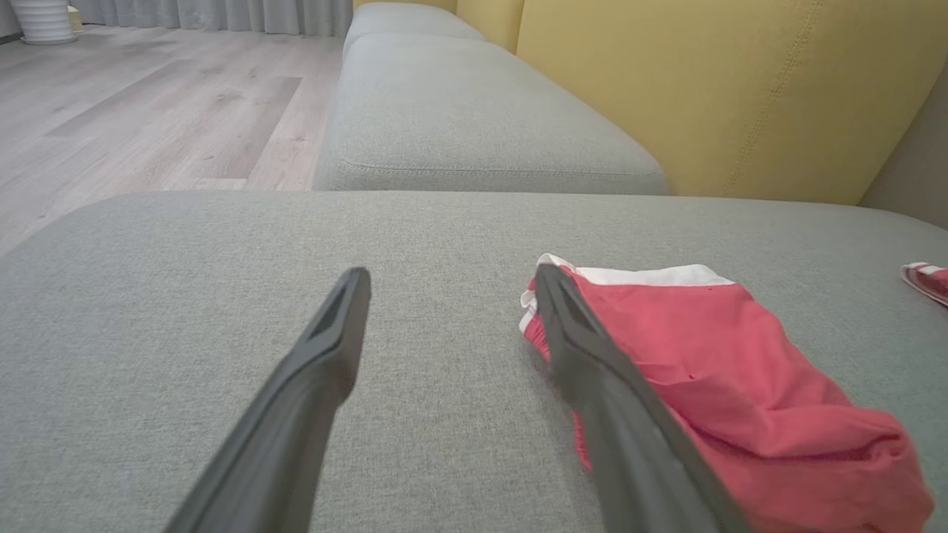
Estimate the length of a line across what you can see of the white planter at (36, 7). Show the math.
Actual size ≈ 29.6 cm
Edge pixels: (14, 13), (67, 1)
Size in pixels = √((67 − 14)² + (13 − 1)²) = 54 px
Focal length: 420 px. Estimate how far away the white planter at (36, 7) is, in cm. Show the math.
Distance = focal length × actual size ÷ size in pixels = 420 × 29.6 ÷ 54 = 230.2 cm
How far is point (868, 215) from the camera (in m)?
0.529
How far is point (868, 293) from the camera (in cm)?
33.5
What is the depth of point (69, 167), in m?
1.172
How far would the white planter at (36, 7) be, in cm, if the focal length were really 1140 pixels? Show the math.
Distance = focal length × actual size ÷ size in pixels = 1140 × 29.6 ÷ 54 = 624.9 cm
